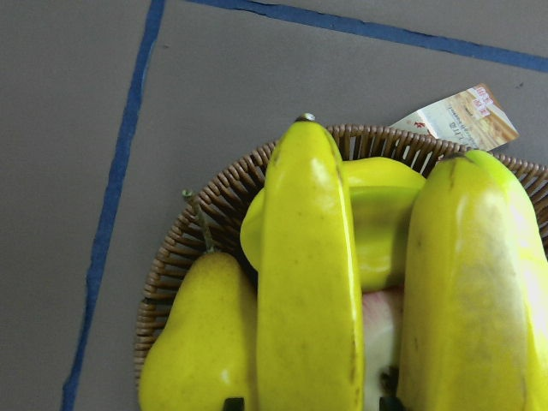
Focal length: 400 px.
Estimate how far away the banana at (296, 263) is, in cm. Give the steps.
Actual size ≈ 3.3 cm
Edge pixels: (260, 263), (355, 263)
Size in pixels = 355 − 260 = 95 px
Distance = focal length × actual size ÷ size in pixels = 400 × 3.3 ÷ 95 = 13.9 cm
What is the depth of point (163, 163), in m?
0.25
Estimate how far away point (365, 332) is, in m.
0.17
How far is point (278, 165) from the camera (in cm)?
14.4
